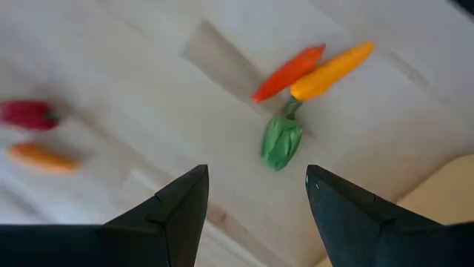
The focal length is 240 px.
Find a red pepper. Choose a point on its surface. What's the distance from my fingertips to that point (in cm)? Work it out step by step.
Where the fingertips would meet: at (260, 177), depth ≈ 11.0 cm
Red pepper: at (28, 114), depth ≈ 18.1 cm
Ahead = object depth - fingertip depth = 18.1 - 11.0 = 7.1 cm
Right of the fingertips ≈ -17.0 cm
Down from the fingertips ≈ -3.5 cm
Total distance = √(ahead² + right² + down²) = √(7.1² + (-17.0)² + (-3.5)²) = 18.8 cm
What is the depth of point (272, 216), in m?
0.191
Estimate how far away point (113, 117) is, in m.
0.191
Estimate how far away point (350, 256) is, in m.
0.073
